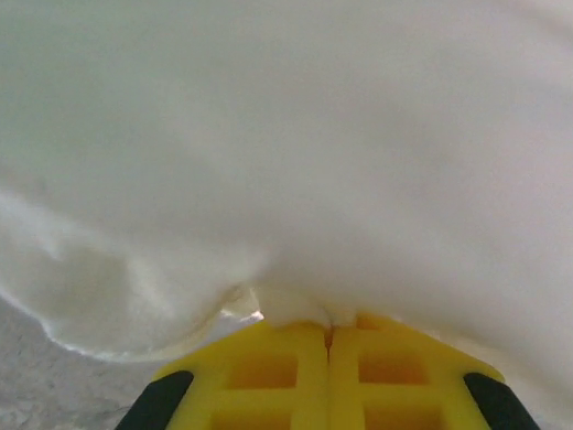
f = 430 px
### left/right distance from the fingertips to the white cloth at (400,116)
Right by 1.8 centimetres.

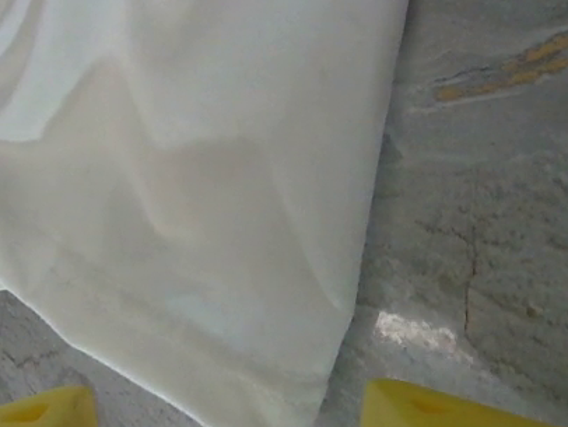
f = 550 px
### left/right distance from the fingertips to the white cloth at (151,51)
Left by 2.0 centimetres.

